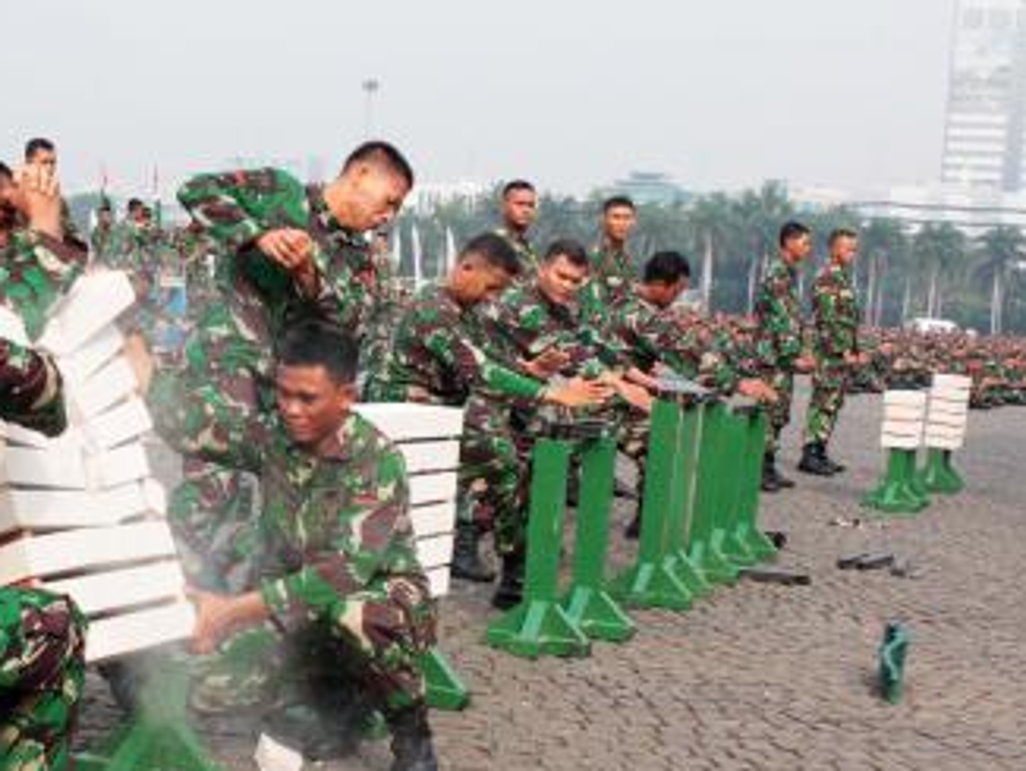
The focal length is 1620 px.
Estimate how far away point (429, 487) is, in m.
5.70
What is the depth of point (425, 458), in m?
5.67
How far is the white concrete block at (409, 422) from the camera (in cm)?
553.3
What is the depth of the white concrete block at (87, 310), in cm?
397.5
